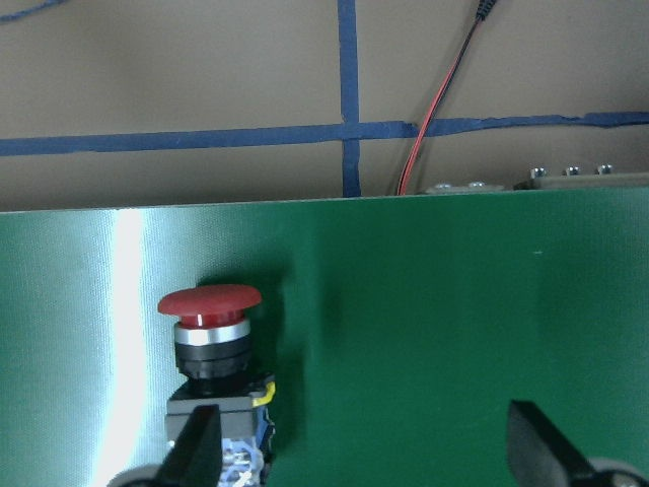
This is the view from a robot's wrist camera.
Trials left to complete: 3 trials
Am I right that pixel (406, 23) is closer to the camera than pixel (591, 289), or not?
Nope.
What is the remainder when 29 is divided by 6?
The remainder is five
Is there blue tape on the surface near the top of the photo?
Yes, there is blue tape on that surface.
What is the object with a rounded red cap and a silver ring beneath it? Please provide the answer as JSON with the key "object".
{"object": "push button"}
So how far away from us is the red button at (209, 349) in this picture (cm)?
18.3 centimeters.
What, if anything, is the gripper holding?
Nothing
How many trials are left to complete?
There are 3 trials left to complete.
